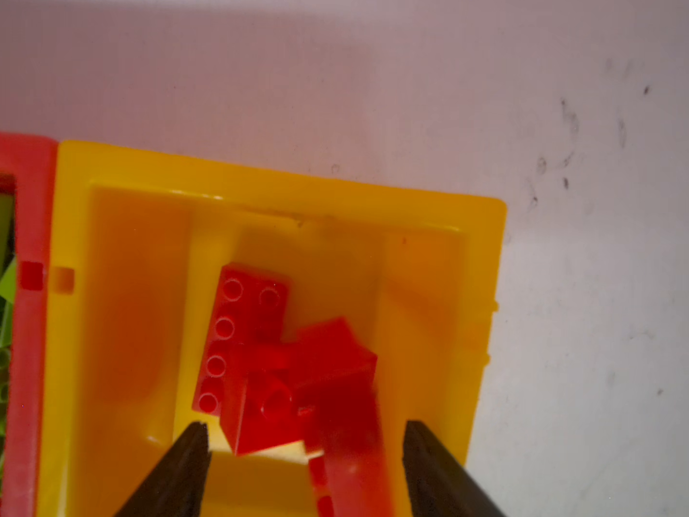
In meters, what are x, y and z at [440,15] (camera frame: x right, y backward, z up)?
(0.044, -0.161, 0.109)

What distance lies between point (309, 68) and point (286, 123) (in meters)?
0.03

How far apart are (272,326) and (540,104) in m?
0.16

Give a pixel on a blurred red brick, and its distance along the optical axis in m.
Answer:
(350, 448), 0.111 m

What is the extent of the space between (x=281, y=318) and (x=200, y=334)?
0.154ft

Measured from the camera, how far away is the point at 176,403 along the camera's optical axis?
0.15 m

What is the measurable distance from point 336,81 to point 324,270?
0.09 metres

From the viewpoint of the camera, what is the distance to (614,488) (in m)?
0.19

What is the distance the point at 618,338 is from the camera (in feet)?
0.61

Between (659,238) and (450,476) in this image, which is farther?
(659,238)

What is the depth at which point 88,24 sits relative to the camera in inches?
5.54

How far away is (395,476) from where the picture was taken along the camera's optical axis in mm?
122

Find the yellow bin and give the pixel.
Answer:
(478,317)

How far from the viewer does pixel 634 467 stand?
19.3 centimetres

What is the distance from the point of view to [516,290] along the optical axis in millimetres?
178

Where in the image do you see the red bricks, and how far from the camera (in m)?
(243, 327), 0.134 m

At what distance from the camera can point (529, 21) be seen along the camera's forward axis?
0.17 meters

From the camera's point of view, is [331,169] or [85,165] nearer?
[85,165]

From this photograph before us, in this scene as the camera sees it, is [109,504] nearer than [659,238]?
Yes

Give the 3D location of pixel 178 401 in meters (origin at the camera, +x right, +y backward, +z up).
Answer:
(-0.084, -0.154, -0.067)
